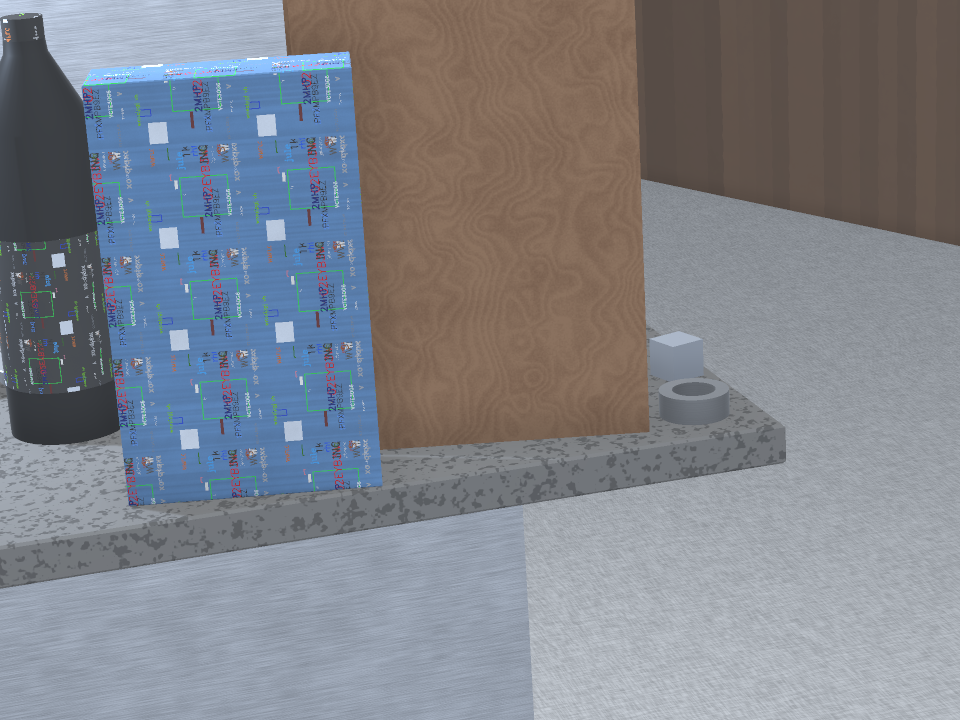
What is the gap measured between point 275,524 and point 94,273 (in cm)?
25.5

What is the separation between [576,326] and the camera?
5.046 ft

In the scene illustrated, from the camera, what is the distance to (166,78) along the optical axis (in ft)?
4.59

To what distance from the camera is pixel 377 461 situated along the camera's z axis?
58.40 inches

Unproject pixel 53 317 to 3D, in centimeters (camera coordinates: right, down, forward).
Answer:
(-31.0, -3.1, 158.1)

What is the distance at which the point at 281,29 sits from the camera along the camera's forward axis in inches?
83.17

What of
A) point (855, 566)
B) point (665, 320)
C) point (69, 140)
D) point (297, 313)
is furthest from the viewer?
point (665, 320)

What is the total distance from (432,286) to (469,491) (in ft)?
0.48

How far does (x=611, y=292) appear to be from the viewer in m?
1.53

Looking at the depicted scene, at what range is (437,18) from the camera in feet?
4.82

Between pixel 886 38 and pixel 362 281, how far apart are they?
4372mm

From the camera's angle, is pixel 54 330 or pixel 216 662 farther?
pixel 216 662

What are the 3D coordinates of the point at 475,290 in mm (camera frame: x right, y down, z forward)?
(-3, -49, 1527)

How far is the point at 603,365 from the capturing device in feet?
5.08

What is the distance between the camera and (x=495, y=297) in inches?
60.21

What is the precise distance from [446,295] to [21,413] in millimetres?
339

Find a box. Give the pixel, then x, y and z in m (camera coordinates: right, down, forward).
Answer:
(235, 276), at (-0.162, -0.055, 1.437)

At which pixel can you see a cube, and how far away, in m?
(676,356), 1.661 m

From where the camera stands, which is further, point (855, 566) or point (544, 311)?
point (855, 566)
